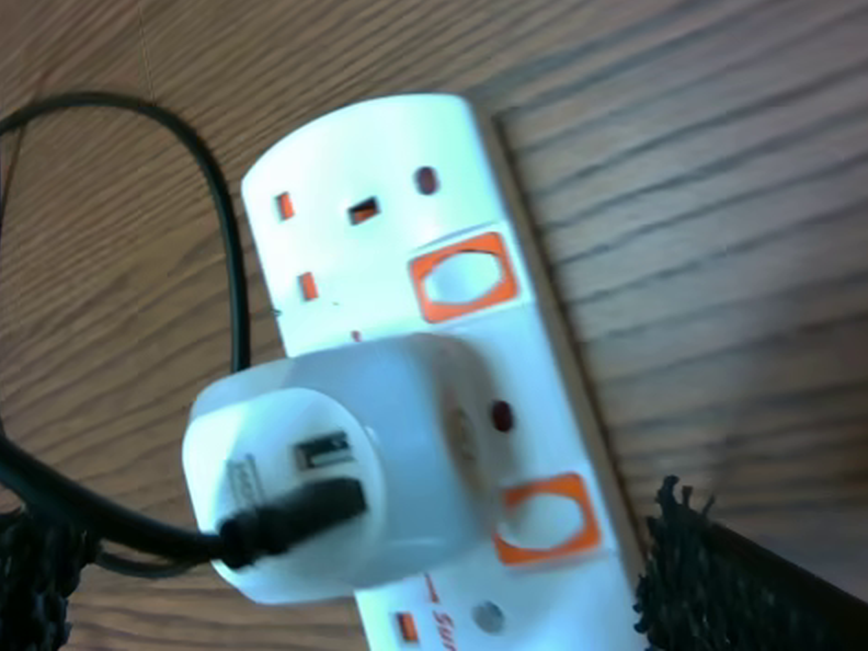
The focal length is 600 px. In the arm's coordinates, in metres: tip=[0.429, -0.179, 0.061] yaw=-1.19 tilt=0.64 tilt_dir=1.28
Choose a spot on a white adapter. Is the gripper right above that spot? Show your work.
White adapter: at (335, 469)
Going straight down, the gripper lands at: (395, 516)
Offset right in the picture ≈ -0.013 m
Offset up in the picture ≈ 0.006 m
Picture right, in the arm's axes = (cos(yaw), sin(yaw)) = (cos(-1.19), sin(-1.19)) = (0.372, -0.928)
Picture up, in the arm's axes = (-sin(yaw), cos(yaw)) = (0.928, 0.372)
Move = offset right · picture right + offset up · picture up = -0.013 · (0.372, -0.928) + 0.006 · (0.928, 0.372) = (0.001, 0.014) m
Target = tip + move = (0.429, -0.179) + (0.001, 0.014) = (0.430, -0.165) m
Distance to move = √(0.001² + 0.014²) = 0.014 m
Lined up (within 0.02 m)? 0.014 < 0.02, so yes
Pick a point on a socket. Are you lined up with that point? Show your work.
Socket: at (411, 228)
Going straight down, the gripper lands at: (395, 516)
Offset right in the picture ≈ -0.015 m, ignoring height (the point only appears right of the landing spot because of the viewpoint)
Offset up in the picture ≈ 0.052 m
Picture right, in the arm's axes = (cos(yaw), sin(yaw)) = (cos(-1.19), sin(-1.19)) = (0.372, -0.928)
Picture up, in the arm's axes = (-sin(yaw), cos(yaw)) = (0.928, 0.372)
Move = offset right · picture right + offset up · picture up = -0.015 · (0.372, -0.928) + 0.052 · (0.928, 0.372) = (0.043, 0.033) m
Target = tip + move = (0.429, -0.179) + (0.043, 0.033) = (0.472, -0.146) m
Distance to move = √(0.043² + 0.033²) = 0.054 m
Lined up (within 0.02 m)? 0.054 ≥ 0.02, so no
